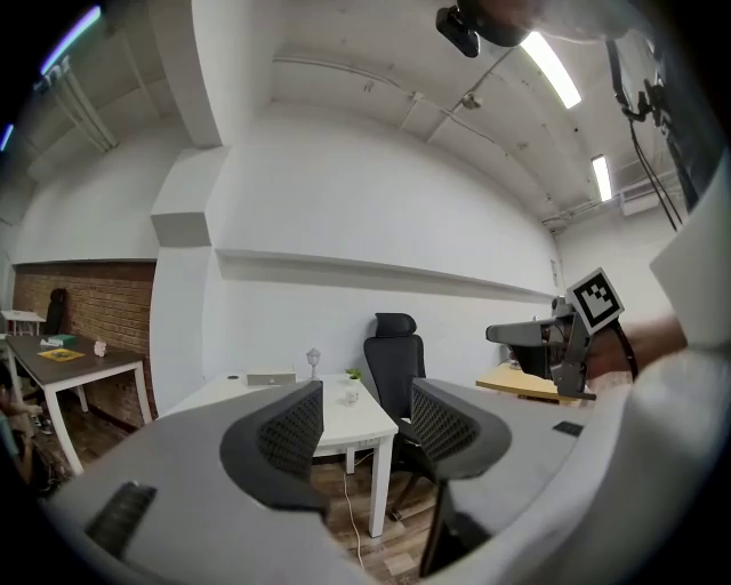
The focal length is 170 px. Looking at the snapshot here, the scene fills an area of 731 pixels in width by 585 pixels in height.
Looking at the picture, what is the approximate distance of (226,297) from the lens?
953 mm

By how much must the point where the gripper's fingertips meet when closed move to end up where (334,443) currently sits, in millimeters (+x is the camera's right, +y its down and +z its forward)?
(-111, 417, 315)

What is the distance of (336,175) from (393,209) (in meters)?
0.52

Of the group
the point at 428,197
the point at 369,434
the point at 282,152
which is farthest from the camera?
the point at 428,197

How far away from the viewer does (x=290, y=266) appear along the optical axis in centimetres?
112.6

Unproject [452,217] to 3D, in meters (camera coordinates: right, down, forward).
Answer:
(0.831, -0.727, 1.502)

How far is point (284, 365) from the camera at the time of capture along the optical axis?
3.310 feet

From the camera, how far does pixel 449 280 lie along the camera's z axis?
5.117ft

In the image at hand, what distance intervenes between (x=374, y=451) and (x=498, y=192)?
127.01 inches

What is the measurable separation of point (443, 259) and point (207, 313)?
5.617 ft

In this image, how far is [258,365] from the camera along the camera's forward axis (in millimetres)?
956

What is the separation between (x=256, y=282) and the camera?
1035 millimetres

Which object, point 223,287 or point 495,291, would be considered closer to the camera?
point 223,287

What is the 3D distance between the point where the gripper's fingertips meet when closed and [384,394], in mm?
1028

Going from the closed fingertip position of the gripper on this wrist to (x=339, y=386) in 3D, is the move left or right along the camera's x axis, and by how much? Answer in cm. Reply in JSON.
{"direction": "left", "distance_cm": 15.3}

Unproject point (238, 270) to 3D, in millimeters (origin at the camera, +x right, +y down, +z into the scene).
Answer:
(-878, -148, 1003)

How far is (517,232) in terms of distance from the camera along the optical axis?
6.549 feet

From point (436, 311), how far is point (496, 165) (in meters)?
2.37

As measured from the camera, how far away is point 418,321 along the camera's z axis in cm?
137.5

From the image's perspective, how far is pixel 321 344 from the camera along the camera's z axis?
3.638ft

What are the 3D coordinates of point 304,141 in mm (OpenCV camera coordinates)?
(-533, -1277, 1127)

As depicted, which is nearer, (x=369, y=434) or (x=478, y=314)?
(x=369, y=434)

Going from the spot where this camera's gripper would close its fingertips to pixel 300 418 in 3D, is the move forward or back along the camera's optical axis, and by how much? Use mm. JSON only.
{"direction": "back", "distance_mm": 28}

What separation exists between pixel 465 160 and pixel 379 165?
5.017ft

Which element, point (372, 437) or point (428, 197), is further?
point (428, 197)

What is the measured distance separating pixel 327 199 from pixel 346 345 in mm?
1040

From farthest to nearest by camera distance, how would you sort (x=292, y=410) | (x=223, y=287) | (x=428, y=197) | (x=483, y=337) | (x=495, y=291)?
1. (x=495, y=291)
2. (x=483, y=337)
3. (x=428, y=197)
4. (x=223, y=287)
5. (x=292, y=410)
